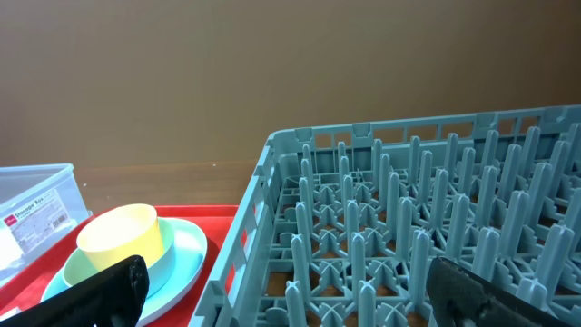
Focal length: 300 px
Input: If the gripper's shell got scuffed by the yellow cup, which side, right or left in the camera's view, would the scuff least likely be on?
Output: right
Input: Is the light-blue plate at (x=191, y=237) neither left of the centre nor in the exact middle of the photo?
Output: no
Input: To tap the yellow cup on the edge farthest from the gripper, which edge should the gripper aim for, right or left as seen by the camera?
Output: left
